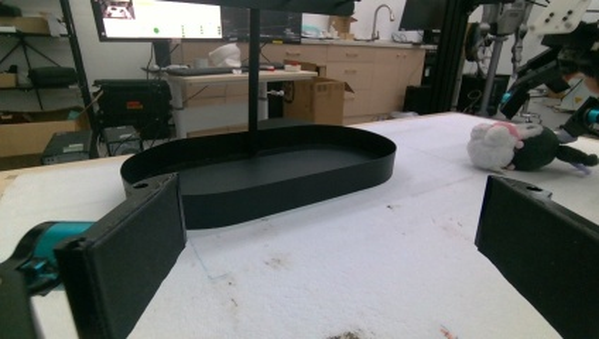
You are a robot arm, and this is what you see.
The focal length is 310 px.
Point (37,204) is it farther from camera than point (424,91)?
no
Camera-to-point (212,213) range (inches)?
9.1 inches
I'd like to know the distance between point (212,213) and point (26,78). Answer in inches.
115.8 inches
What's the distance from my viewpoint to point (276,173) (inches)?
13.6 inches
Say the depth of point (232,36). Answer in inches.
68.4 inches
